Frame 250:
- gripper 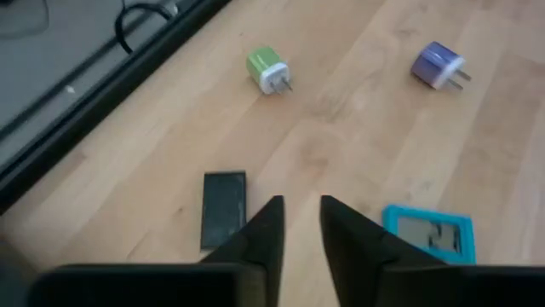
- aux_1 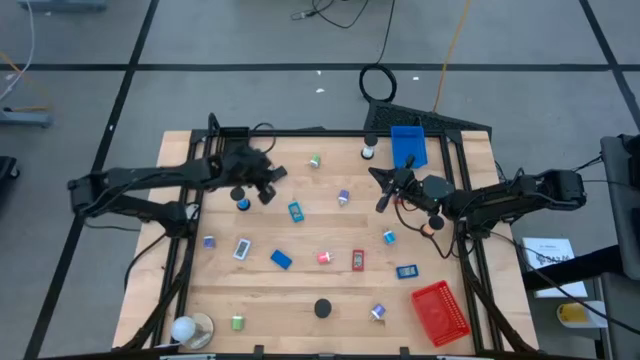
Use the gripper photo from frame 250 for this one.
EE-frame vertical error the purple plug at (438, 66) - Up by 4.7 cm
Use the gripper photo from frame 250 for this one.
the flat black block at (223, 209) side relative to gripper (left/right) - Left
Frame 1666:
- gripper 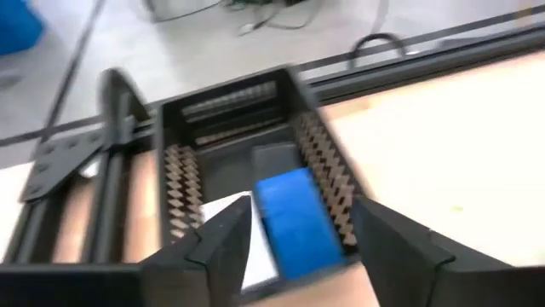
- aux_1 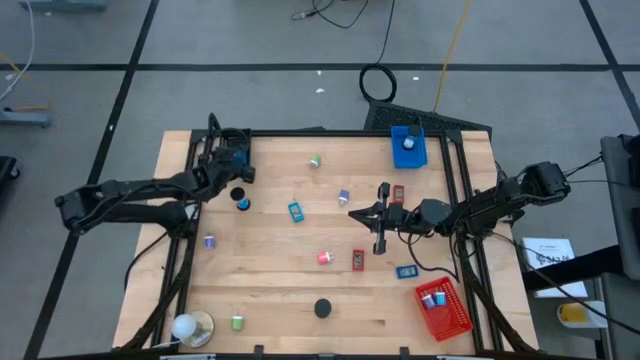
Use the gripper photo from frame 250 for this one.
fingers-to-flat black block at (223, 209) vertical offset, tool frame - Down by 5.5 cm
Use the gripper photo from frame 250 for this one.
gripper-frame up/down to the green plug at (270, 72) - Up by 4.2 cm
